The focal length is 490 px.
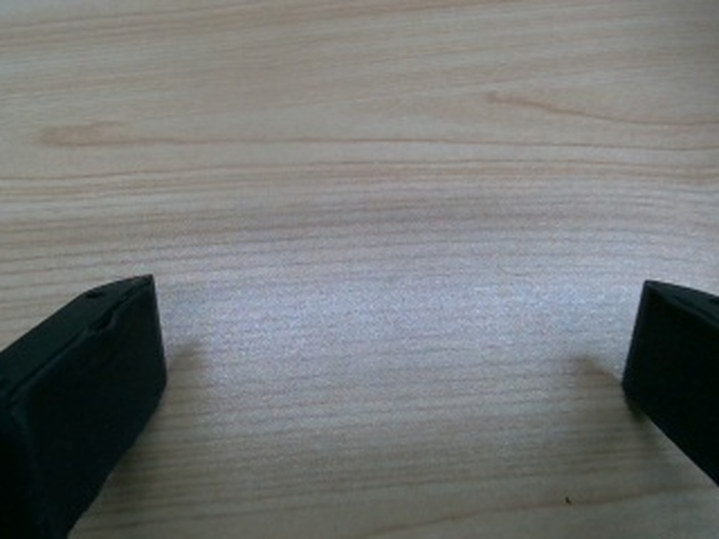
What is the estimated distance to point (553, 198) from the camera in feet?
0.384

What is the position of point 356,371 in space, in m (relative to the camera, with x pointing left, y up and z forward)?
(0.001, -0.020, 0.098)

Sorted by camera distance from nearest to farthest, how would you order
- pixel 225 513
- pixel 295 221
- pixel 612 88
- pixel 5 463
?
pixel 5 463
pixel 225 513
pixel 295 221
pixel 612 88

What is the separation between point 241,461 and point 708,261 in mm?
108

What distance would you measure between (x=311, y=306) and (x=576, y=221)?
0.064m

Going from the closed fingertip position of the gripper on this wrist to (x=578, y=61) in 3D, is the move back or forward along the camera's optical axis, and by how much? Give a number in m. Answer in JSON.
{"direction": "forward", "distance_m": 0.024}

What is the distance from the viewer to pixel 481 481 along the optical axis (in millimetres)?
89

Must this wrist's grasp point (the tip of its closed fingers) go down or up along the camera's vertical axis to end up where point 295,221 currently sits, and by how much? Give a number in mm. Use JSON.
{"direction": "up", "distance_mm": 19}

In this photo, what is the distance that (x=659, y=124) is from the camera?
5.04 inches

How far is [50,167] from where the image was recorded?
119 millimetres

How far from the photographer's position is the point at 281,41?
0.457 ft

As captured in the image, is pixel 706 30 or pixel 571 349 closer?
pixel 571 349

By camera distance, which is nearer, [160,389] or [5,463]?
[5,463]

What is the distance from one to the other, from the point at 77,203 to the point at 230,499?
0.254ft

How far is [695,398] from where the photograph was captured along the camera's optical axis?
0.241 feet

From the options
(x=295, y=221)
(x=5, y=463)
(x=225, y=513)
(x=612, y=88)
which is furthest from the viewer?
(x=612, y=88)

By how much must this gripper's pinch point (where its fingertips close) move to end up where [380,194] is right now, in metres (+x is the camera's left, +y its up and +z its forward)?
(0.001, 0.025, 0.003)

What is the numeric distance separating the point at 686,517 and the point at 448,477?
0.042 meters

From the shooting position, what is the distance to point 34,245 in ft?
0.358

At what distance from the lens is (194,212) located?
11.3 cm

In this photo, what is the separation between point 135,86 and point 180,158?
1.17 inches

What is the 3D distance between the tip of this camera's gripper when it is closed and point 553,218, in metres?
0.044

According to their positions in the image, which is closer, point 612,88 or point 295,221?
point 295,221

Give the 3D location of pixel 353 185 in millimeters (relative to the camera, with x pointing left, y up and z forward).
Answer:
(1, 20, 118)

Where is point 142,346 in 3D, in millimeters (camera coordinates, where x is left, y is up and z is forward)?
(35, -12, 77)

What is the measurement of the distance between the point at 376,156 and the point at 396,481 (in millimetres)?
74

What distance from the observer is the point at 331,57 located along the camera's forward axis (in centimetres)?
13.7
